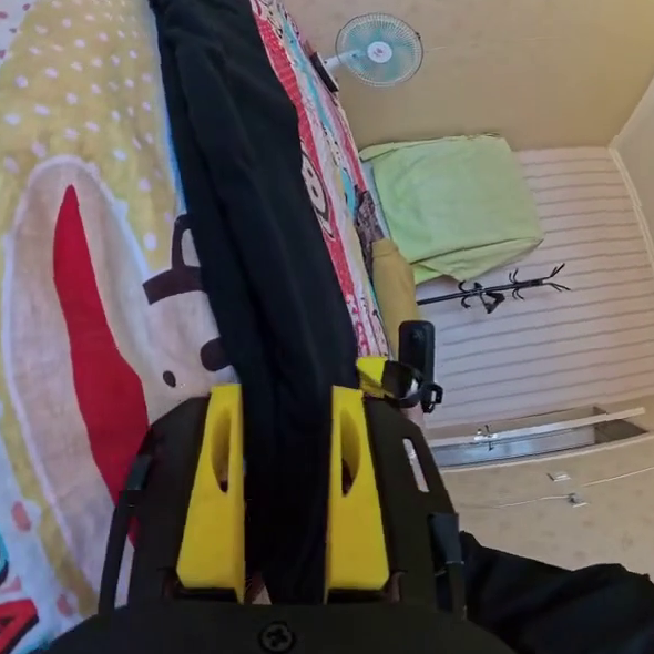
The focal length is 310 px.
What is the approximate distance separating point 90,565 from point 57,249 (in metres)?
0.13

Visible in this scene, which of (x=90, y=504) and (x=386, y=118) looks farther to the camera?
(x=386, y=118)

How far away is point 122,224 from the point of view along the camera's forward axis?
0.473ft

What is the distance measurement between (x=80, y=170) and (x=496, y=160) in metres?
3.00

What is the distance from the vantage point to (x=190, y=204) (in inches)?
7.85

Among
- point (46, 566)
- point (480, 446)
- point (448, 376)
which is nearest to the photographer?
point (46, 566)

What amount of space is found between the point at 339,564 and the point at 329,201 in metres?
0.72

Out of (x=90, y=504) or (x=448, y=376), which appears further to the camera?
(x=448, y=376)

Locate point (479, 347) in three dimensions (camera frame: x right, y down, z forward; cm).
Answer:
(134.9, 13.4, 261.6)

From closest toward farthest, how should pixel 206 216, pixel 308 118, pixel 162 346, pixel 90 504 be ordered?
pixel 90 504 < pixel 162 346 < pixel 206 216 < pixel 308 118

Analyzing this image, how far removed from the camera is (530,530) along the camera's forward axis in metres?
1.06

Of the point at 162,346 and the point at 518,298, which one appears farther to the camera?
the point at 518,298

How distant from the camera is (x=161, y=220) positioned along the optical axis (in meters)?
0.17

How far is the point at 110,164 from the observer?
0.464 feet

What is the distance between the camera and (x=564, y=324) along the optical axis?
2335mm

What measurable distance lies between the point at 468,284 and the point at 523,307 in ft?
1.75

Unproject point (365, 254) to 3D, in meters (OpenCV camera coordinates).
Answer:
(0.119, -0.226, 0.970)

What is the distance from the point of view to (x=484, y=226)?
2.30m

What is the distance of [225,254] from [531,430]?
2.42m

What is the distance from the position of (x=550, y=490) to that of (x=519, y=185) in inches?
89.93

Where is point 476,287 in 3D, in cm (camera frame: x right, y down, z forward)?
(126.5, -37.2, 254.5)

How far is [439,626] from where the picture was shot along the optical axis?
0.125 feet

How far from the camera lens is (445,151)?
2.35 m
